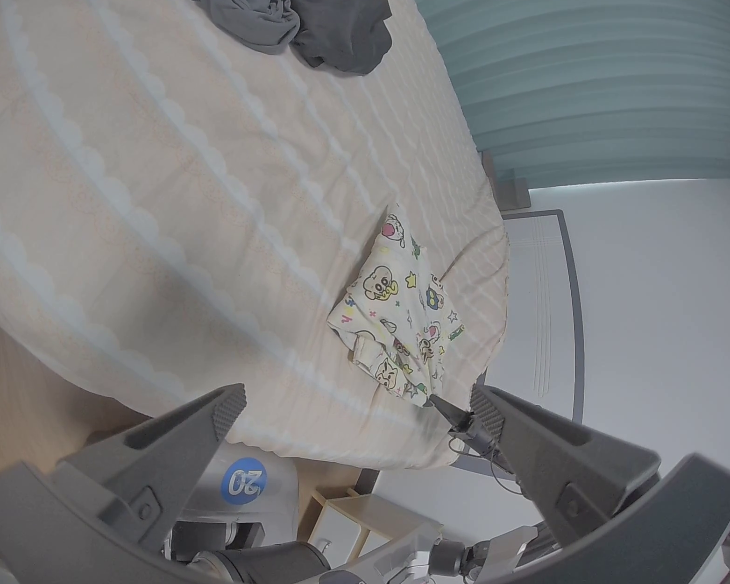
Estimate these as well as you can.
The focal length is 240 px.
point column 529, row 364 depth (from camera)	0.922 metres
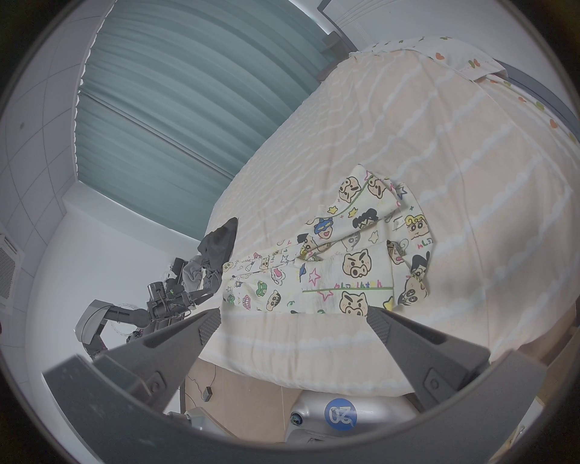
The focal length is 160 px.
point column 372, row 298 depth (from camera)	0.178 metres
